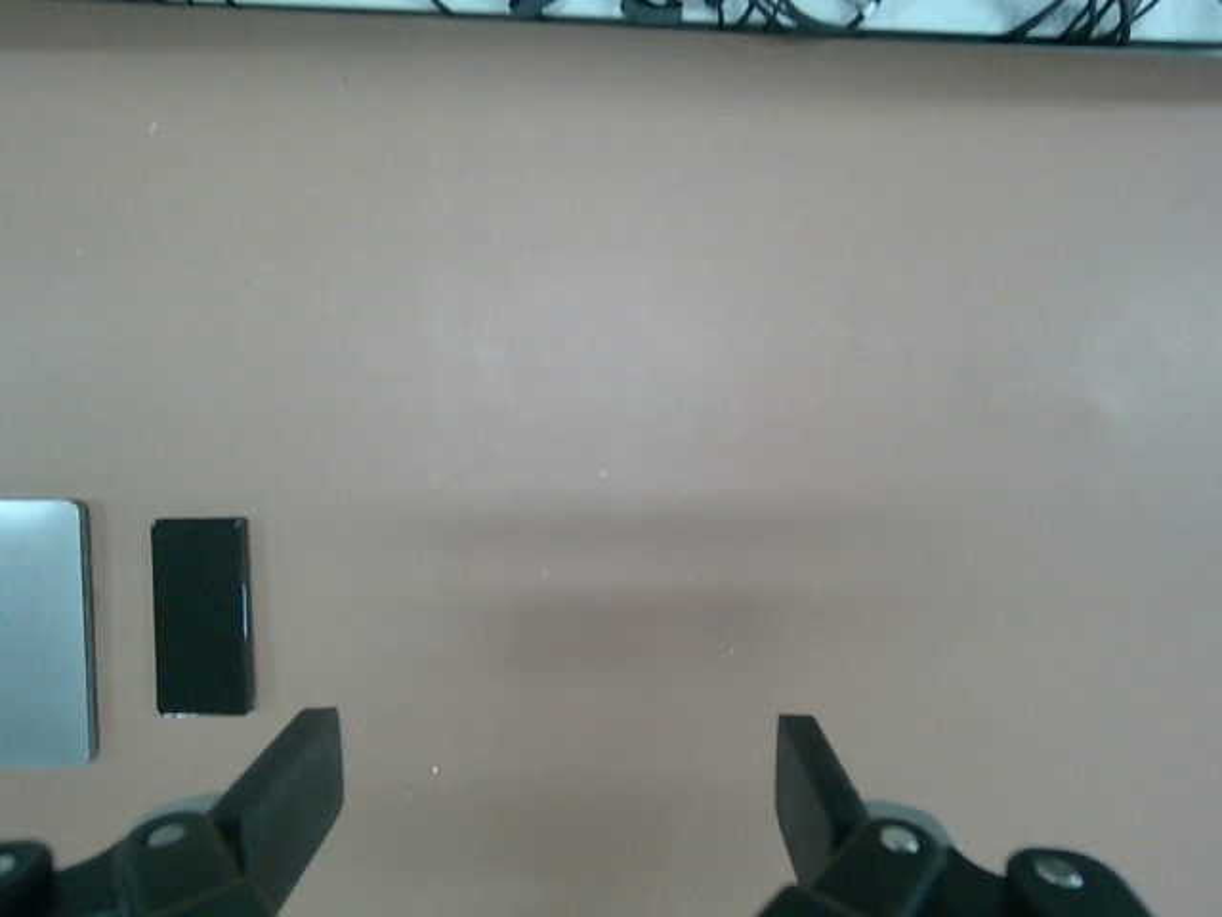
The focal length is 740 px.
Operator: Tell me if the phone is wider than 150 millimetres.
Robot: No.
